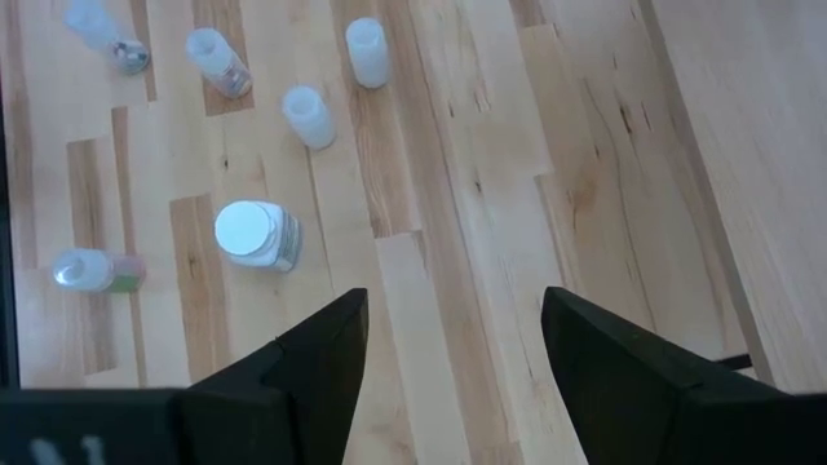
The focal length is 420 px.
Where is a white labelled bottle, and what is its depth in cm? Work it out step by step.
Location: (211, 52)
Edge pixels: (203, 75), (233, 51)
Apparent span = √((233 - 203)² + (75 - 51)²) = 38 px
Physical span ≈ 3.2 cm
Distance from the camera = focal length · physical span / apparent span = 420 · 3.2 / 38 = 35.4 cm
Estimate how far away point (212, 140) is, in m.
0.389
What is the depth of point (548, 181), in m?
0.385
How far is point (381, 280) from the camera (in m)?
0.370
